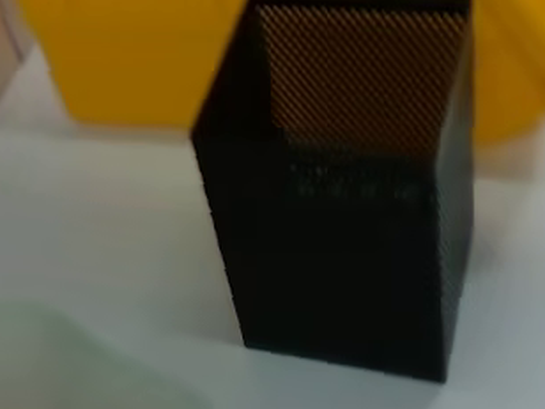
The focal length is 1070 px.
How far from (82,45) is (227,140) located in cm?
15.2

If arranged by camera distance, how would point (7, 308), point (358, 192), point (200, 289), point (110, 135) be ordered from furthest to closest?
point (110, 135), point (200, 289), point (7, 308), point (358, 192)

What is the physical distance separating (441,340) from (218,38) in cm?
14.4

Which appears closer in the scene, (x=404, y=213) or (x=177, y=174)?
(x=404, y=213)

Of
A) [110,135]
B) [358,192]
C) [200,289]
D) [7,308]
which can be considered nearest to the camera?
[358,192]

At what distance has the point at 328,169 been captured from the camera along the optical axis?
30.8 cm

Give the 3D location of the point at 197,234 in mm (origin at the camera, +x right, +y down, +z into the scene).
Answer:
(-30, 12, 435)

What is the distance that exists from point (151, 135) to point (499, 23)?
167 millimetres

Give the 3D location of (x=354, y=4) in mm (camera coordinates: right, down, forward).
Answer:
(26, -64, 350)

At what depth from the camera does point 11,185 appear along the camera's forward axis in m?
0.47

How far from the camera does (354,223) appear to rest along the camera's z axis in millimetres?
324

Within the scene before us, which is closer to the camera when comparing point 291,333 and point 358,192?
point 358,192

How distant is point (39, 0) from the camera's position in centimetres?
41.9

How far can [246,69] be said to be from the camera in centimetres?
35.3

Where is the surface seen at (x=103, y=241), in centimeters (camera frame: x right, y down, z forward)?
(-6.9, 1.5, 43.8)

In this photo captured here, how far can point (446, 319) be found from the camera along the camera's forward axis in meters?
0.36

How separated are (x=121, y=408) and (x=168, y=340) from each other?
7.3cm

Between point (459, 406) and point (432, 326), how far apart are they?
0.04 metres

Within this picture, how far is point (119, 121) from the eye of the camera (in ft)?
1.56

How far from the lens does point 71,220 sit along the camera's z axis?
1.470 feet

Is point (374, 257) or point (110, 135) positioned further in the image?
point (110, 135)

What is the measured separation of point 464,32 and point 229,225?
0.300ft

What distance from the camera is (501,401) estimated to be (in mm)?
371
